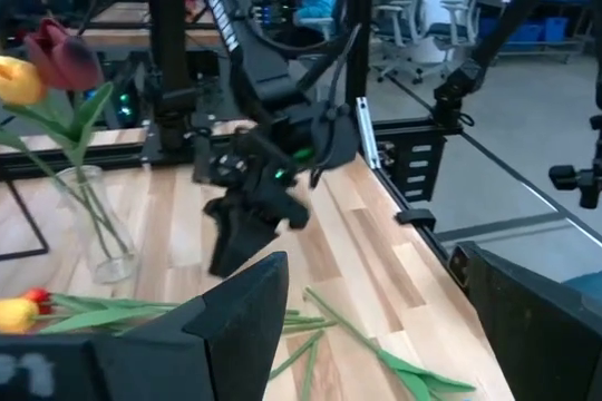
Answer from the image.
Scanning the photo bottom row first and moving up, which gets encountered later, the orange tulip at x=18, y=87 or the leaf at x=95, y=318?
the orange tulip

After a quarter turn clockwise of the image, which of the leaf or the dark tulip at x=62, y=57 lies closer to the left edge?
the leaf

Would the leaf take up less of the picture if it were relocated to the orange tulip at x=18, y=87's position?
no

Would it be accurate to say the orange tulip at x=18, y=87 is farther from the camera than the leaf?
no

